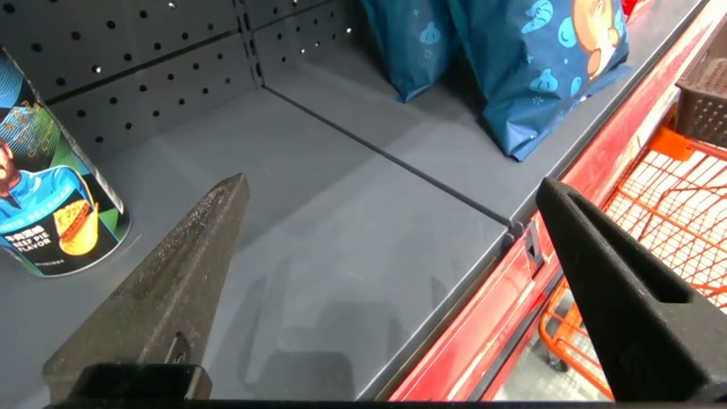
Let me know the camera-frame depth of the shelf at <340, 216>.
0.264 meters
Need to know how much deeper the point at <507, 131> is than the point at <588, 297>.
0.197 meters
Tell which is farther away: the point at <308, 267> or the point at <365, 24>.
the point at <365, 24>
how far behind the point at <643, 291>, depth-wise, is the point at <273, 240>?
0.174 meters
